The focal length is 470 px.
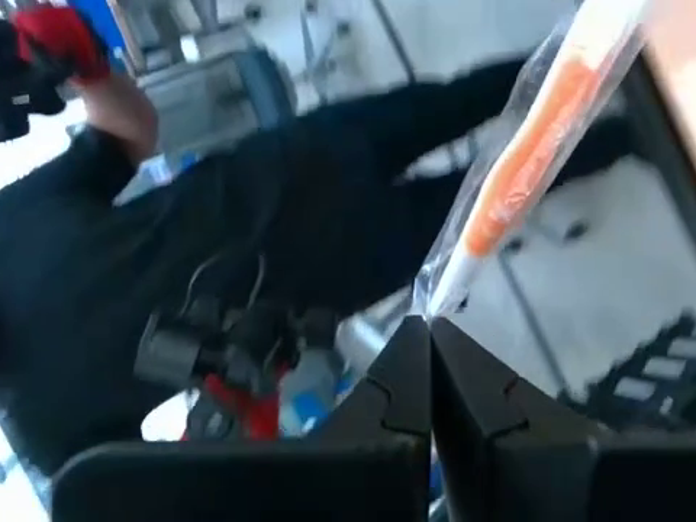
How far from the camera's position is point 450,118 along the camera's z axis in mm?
816

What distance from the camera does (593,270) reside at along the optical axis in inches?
59.46

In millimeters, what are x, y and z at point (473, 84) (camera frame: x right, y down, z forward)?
(231, -323, 842)

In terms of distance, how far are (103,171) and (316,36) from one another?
2236 millimetres

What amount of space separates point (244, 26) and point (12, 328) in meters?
3.063

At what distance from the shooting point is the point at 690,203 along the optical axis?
0.300 meters

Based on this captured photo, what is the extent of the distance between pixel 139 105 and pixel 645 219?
4.175 feet

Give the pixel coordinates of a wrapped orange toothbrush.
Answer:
(534, 131)

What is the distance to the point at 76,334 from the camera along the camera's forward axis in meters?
0.600

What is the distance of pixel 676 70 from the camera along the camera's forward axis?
0.899 ft

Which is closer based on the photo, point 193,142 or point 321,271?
point 321,271

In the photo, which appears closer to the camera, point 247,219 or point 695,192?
point 695,192

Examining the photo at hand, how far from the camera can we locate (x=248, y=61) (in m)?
2.442

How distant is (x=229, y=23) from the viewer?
10.354 ft

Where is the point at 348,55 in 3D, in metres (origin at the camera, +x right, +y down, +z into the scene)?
(0.008, -1.046, 2.391)

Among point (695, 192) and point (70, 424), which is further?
point (70, 424)

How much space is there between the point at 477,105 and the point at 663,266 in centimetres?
84.0

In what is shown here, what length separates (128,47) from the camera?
9.829 ft
